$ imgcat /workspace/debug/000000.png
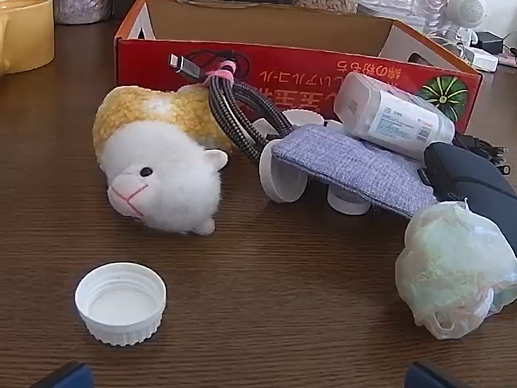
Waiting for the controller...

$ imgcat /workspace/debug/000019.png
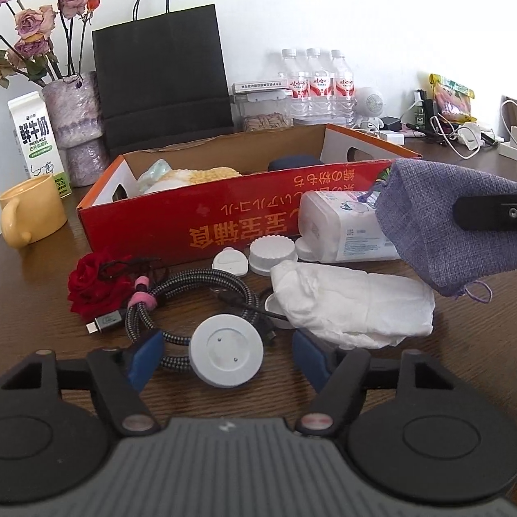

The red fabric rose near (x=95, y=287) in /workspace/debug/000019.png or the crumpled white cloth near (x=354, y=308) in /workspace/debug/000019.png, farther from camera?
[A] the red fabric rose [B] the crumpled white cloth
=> [A]
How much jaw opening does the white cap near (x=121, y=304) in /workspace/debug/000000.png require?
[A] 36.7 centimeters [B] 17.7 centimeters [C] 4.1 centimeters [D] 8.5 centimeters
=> [C]
